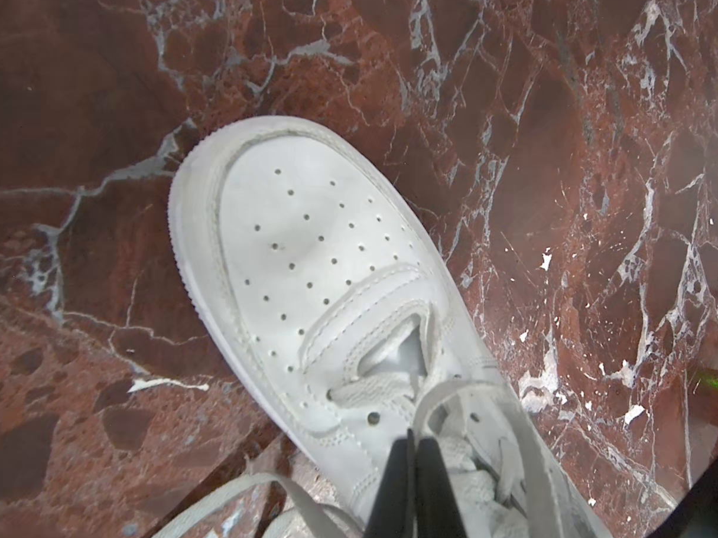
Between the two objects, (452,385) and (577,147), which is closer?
(452,385)

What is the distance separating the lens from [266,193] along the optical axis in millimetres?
133

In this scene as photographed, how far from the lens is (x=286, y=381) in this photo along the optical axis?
0.133 metres

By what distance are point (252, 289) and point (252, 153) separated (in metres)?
0.041

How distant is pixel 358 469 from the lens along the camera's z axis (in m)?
0.135

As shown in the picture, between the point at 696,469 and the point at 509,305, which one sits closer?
the point at 509,305

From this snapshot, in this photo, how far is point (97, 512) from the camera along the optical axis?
0.169 m

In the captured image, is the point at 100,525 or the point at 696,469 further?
the point at 696,469

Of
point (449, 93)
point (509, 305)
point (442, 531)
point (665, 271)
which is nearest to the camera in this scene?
point (442, 531)

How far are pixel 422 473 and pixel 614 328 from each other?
0.282m

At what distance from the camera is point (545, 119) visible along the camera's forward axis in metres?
0.250

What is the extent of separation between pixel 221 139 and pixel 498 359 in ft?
0.638

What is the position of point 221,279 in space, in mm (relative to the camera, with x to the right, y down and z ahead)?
(-41, 2, 132)

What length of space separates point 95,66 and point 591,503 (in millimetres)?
381

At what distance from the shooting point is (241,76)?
0.576ft

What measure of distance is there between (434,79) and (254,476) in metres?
0.205

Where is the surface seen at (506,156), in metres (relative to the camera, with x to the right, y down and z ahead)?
(0.094, -0.067, 0.237)

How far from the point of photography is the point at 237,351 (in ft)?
0.441

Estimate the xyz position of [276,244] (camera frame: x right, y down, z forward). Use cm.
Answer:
(-2.5, -0.8, 13.3)

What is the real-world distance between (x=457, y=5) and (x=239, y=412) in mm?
230

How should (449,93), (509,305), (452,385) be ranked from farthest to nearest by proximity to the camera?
(509,305) > (449,93) > (452,385)

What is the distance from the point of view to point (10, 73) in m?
0.149

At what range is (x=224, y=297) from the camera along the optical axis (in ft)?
0.435
